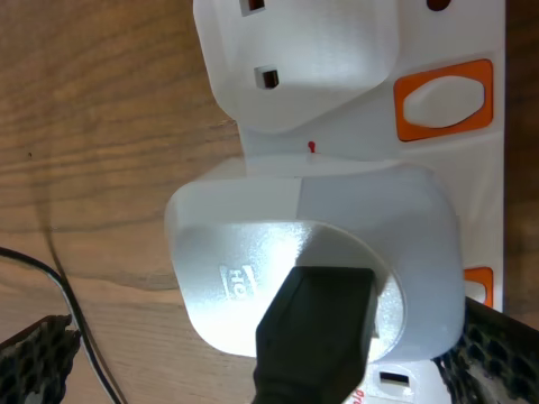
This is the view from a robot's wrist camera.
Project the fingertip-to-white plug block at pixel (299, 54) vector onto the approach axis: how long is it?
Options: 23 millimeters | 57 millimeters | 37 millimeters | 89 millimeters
23 millimeters
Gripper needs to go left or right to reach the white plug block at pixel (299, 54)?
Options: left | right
right
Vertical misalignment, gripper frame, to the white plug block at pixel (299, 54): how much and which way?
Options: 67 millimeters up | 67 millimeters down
67 millimeters up
